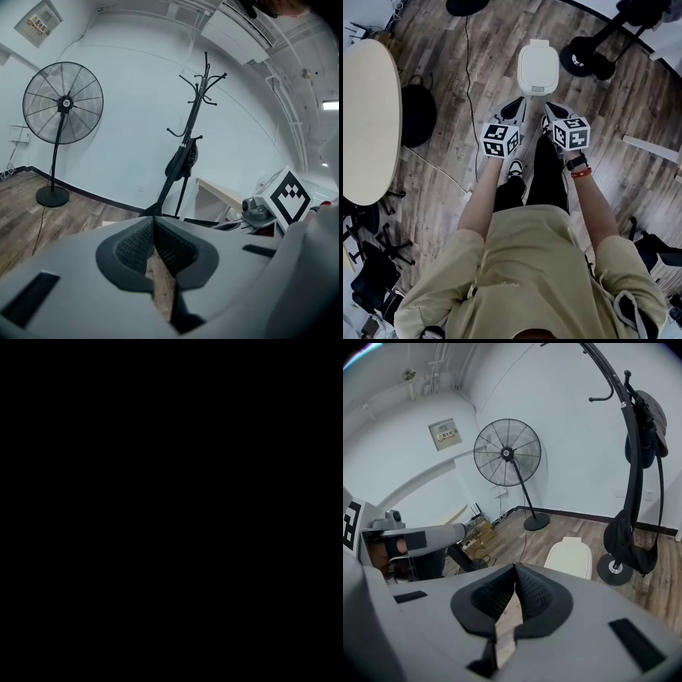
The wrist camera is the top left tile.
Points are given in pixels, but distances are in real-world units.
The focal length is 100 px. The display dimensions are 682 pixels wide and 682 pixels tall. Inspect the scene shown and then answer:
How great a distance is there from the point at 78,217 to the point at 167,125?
1.469 metres

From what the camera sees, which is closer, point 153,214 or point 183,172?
point 153,214

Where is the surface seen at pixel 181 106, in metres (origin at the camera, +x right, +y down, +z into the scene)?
(0.180, -0.821, 1.192)

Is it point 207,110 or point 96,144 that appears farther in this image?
point 207,110

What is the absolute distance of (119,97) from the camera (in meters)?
0.953

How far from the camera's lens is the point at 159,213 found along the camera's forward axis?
601 mm

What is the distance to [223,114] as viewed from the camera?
1.387 meters

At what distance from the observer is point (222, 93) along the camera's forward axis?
1.310m

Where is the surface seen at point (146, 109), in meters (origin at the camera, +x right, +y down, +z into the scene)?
(-0.258, -0.729, 1.083)

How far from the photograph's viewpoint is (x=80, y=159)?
0.966 m

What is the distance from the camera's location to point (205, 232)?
68 millimetres

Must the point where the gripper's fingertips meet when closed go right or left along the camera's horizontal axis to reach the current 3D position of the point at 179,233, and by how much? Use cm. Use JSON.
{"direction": "right", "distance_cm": 1.8}

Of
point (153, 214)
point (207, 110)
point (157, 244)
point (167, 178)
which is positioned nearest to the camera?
point (157, 244)

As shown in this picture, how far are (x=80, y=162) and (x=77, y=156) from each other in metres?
0.083

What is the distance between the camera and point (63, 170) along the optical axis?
2.993ft

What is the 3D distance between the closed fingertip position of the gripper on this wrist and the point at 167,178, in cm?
55.8

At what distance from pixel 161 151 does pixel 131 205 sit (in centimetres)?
83.1

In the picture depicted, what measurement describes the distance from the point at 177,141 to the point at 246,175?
160.2 cm

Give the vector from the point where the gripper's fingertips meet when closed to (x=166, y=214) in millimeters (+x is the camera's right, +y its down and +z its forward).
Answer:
(-33, 644, 1359)

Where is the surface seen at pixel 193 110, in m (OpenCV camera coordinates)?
(0.180, -0.425, 0.667)

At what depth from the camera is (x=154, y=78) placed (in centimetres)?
101.1

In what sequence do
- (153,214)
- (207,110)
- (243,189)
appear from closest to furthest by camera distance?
1. (153,214)
2. (207,110)
3. (243,189)

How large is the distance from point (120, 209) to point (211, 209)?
1.505 meters

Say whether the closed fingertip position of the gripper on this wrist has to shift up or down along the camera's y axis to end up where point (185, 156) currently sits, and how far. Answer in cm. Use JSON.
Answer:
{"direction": "up", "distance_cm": 13.3}

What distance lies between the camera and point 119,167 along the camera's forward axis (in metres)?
1.138

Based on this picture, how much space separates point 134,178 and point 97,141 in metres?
0.659

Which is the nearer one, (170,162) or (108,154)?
(170,162)
